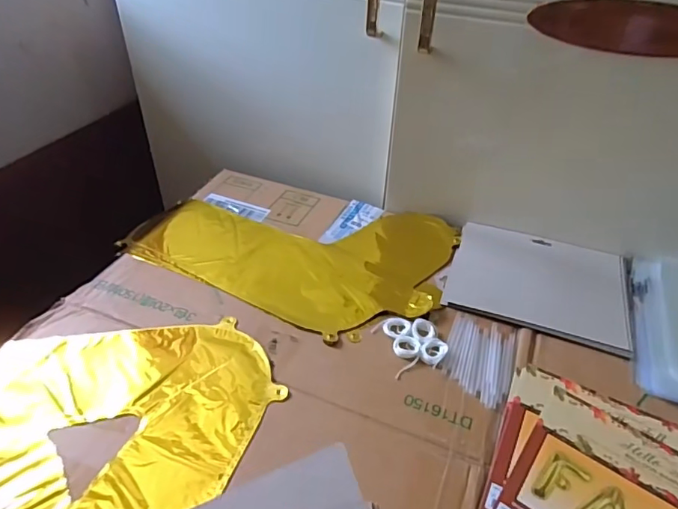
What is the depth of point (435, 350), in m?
0.515
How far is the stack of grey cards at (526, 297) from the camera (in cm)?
60.8
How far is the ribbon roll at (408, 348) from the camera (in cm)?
52.1
